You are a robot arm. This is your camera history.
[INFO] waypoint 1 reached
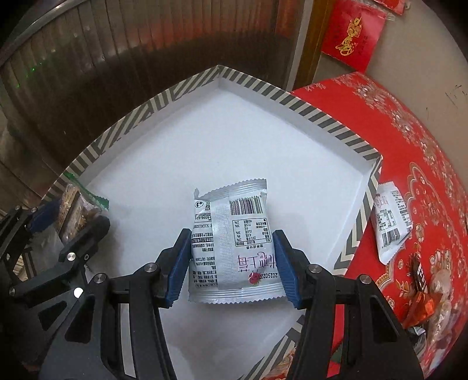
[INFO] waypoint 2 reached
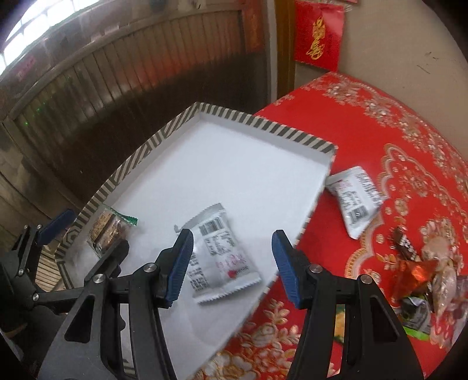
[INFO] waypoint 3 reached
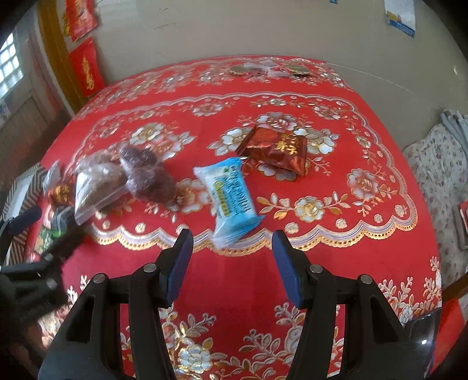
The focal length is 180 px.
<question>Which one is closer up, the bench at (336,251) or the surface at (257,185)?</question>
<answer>The bench at (336,251)</answer>
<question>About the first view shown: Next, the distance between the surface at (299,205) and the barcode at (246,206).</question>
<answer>Approximately 5.4 cm</answer>
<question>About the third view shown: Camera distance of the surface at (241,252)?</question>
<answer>Approximately 14.6 cm</answer>
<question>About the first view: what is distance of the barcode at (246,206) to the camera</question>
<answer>Approximately 11.9 cm</answer>
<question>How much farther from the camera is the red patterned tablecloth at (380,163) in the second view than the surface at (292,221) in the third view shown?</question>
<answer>4.7 cm</answer>
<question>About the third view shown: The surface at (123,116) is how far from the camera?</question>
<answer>Approximately 30.3 cm</answer>
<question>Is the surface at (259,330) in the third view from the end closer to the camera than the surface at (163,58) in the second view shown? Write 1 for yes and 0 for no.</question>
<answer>1</answer>
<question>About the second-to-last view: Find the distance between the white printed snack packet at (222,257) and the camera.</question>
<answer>Approximately 14.8 cm</answer>
